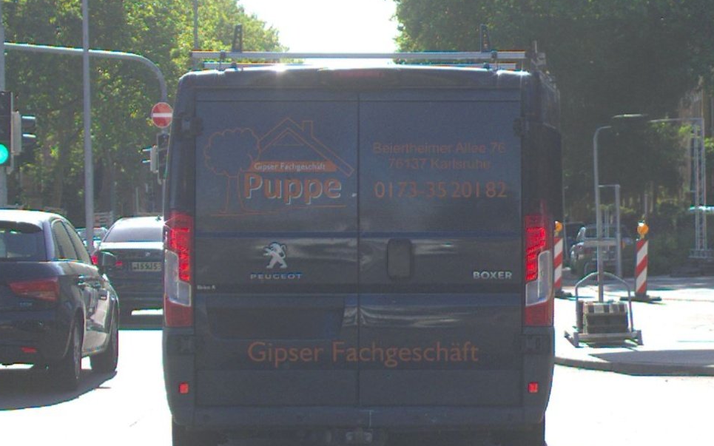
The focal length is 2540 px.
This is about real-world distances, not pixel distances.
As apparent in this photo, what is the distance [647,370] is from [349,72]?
10427 millimetres

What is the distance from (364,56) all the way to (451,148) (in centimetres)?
72

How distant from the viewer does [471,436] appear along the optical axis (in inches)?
494

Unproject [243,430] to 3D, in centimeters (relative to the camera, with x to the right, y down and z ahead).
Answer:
(-56, 103, 1262)

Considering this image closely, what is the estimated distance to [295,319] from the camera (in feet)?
41.7

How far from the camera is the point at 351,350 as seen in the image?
12.6 metres

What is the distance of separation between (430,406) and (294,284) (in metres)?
0.92

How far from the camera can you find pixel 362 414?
12.7 m

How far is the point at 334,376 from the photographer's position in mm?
12663

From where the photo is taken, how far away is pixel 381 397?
41.5 ft

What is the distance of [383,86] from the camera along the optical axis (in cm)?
1258

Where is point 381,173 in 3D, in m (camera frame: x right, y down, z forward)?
(0.12, -0.25, 12.68)

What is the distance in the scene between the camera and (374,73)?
13.9 metres

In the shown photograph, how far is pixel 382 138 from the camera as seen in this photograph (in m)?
12.7

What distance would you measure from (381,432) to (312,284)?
805 mm

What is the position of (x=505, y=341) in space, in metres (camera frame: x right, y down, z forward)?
(0.74, 0.59, 12.65)

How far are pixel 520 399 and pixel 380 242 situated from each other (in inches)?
41.4

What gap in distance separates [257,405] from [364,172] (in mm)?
1268
